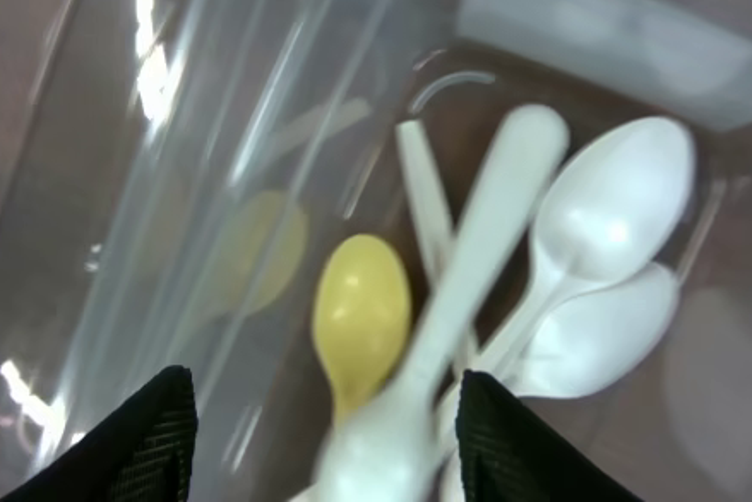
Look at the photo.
**Question:** Taking the white spoon seen at (377, 465) as the starting point, is the white utensil handle seen at (526, 151) up or down in the frame?
**Answer:** up

**Question:** The yellow spoon seen at (362, 297) stays put; if you carried the white utensil handle seen at (526, 151) there, would you move it right or left across the image?
**Answer:** left

**Question:** The white utensil handle seen at (526, 151) is fixed in place; which horizontal direction should the white spoon seen at (377, 465) be shifted to reach it?
**Answer:** right

**Question:** Would a finger opening of 60 millimeters be too small for the yellow spoon seen at (362, 297)?
**Answer:** no

**Question:** To get the yellow spoon seen at (362, 297) onto the white spoon seen at (377, 465), is the required image direction down or up?
**Answer:** down

